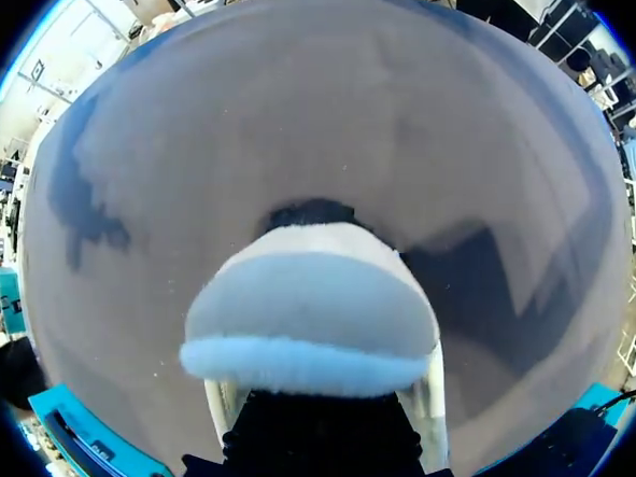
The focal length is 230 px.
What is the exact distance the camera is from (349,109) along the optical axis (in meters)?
0.15

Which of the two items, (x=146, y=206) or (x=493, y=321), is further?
(x=146, y=206)

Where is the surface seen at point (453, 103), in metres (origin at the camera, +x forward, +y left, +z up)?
(0.142, -0.113, 0.114)

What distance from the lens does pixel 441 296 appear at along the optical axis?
0.437 ft

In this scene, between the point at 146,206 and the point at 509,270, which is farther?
the point at 146,206

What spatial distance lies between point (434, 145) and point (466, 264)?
0.288 ft

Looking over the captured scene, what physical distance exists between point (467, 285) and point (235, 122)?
209mm

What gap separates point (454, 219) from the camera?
136 millimetres

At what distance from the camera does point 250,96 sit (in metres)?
0.15

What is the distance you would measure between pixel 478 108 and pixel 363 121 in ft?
0.38

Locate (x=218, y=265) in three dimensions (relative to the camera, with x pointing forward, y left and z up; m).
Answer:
(0.144, 0.067, -0.018)

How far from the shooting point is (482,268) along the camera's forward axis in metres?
0.13

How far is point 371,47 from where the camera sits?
0.15m

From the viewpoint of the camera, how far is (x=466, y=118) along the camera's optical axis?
5.52 inches

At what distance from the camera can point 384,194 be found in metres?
0.14

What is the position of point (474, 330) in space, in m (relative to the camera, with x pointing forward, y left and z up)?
(0.130, -0.115, -0.068)

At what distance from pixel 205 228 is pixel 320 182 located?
8.6 centimetres

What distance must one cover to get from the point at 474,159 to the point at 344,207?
11.1 cm

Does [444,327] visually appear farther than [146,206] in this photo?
No

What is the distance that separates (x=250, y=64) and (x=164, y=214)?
151 millimetres

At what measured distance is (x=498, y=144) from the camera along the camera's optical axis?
0.14 metres
